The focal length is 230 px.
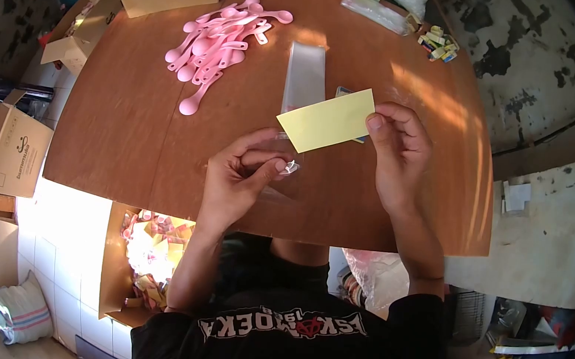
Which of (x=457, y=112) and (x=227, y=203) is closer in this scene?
(x=227, y=203)

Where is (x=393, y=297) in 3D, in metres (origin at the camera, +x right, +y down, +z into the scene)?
(0.263, 0.283, 0.463)

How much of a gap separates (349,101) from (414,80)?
470 mm

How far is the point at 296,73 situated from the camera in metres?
0.419

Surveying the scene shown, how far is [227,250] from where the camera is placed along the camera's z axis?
1.798 ft

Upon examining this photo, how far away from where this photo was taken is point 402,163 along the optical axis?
0.212 m

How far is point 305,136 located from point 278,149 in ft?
0.161

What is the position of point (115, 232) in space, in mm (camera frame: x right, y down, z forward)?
(-700, 214, 730)

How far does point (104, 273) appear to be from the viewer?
648 millimetres

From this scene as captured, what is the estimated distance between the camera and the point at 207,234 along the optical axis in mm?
259

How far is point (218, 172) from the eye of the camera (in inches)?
9.56

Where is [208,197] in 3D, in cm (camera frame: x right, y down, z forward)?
(-8.9, 2.1, 25.0)

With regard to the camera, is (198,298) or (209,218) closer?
(209,218)

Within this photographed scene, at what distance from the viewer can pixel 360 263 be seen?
0.618 meters

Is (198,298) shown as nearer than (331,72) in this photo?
Yes

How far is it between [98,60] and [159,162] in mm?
372

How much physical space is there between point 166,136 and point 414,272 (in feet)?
1.652

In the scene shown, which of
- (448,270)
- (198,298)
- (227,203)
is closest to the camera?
(227,203)

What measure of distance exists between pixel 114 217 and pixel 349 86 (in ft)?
3.027

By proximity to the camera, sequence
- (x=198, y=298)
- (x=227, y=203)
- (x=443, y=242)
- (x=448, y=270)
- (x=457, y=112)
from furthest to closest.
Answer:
(x=448, y=270)
(x=457, y=112)
(x=443, y=242)
(x=198, y=298)
(x=227, y=203)

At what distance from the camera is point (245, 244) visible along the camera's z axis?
565mm

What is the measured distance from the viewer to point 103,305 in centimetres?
62.9

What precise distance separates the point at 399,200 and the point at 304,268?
378 mm
